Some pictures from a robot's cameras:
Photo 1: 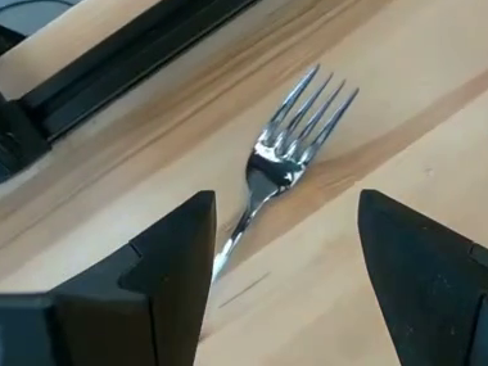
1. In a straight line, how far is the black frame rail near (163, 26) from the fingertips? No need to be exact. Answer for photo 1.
Approximately 0.11 m
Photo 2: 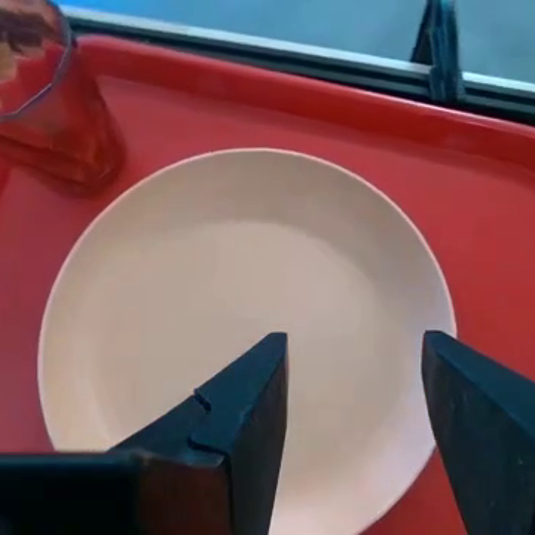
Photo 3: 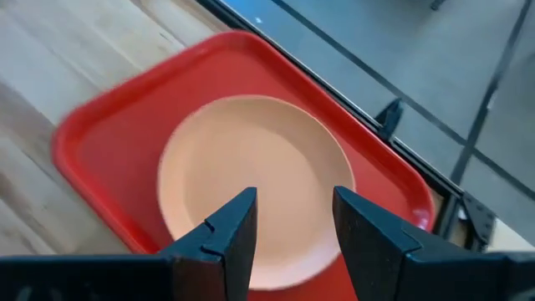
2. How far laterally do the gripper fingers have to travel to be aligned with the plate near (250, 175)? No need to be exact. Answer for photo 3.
Left by 0.04 m
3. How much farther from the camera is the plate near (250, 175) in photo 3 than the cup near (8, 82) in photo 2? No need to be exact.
0.08 m
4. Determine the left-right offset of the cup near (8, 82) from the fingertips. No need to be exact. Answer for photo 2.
Left by 0.20 m
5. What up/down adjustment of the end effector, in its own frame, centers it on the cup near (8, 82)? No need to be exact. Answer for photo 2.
Up by 0.06 m
